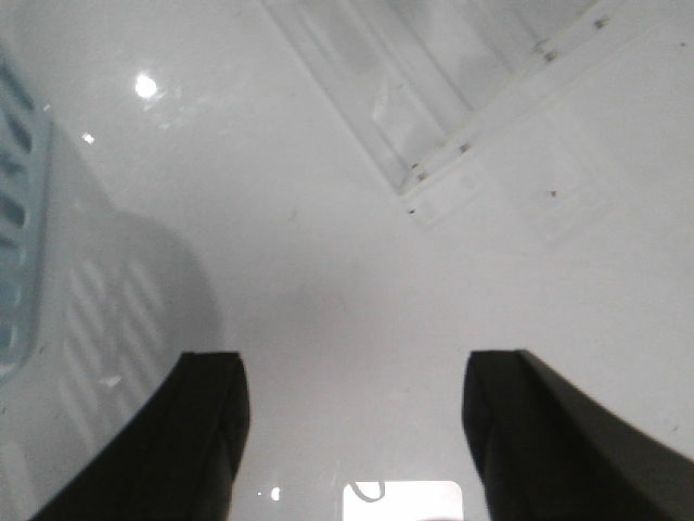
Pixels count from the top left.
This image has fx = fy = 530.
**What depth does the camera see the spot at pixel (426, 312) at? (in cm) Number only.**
30.9

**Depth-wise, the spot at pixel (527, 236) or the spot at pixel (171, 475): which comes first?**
spot at pixel (171, 475)

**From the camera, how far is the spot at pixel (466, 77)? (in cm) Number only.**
34.5

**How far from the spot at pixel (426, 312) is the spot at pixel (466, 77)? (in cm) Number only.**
15.4

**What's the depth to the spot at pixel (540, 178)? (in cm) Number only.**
33.2

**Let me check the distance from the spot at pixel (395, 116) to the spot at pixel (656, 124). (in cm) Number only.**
17.0

